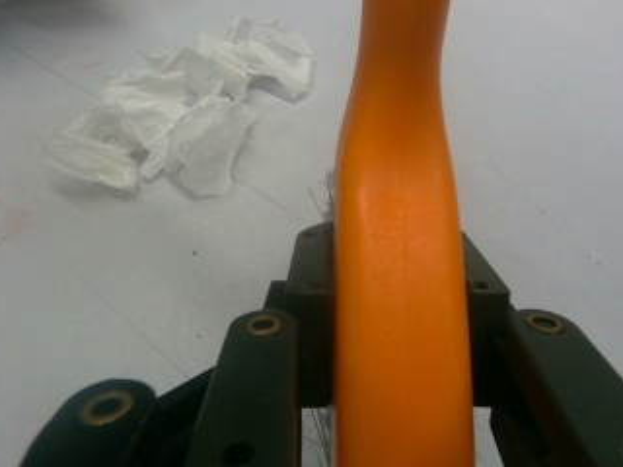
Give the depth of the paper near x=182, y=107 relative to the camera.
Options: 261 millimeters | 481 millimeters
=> 261 millimeters
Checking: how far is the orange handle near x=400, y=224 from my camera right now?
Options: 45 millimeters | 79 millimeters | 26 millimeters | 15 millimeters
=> 79 millimeters
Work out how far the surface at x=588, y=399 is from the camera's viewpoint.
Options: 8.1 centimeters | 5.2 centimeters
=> 5.2 centimeters
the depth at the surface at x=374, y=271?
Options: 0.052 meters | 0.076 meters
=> 0.076 meters
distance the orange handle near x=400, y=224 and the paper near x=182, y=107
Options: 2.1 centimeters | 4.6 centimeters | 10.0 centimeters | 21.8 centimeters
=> 21.8 centimeters
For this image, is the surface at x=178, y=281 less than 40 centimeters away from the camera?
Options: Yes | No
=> Yes
